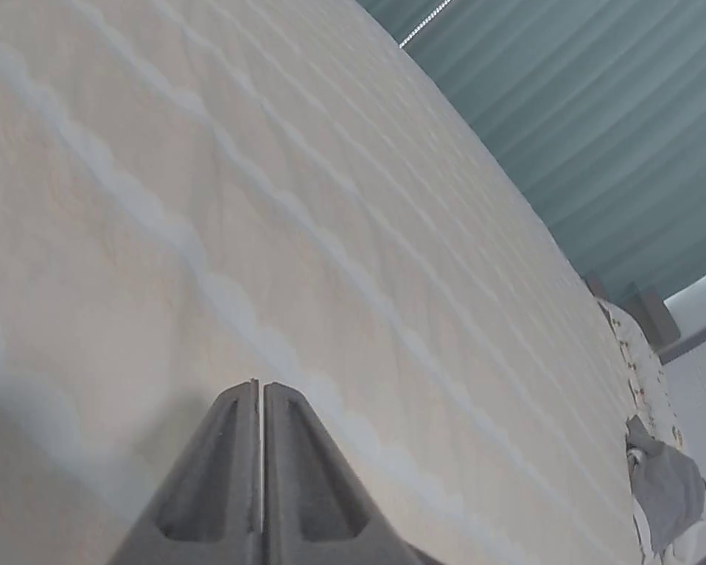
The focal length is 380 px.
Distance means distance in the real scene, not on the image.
line length the spot at pixel (74, 181) to the spot at pixel (331, 316): 5.1 inches.
the spot at pixel (331, 316) camera distance: 7.5 inches.
farther from lens, the spot at pixel (578, 300) or the spot at pixel (275, 104): The spot at pixel (578, 300).
the spot at pixel (558, 400) camera range: 17.4 inches.
the spot at pixel (74, 181) camera range: 4.2 inches.
farther one between the spot at pixel (26, 373) and the spot at pixel (145, 195): The spot at pixel (145, 195).
the spot at pixel (275, 104) distance from the spot at pixel (145, 195): 5.9 inches.
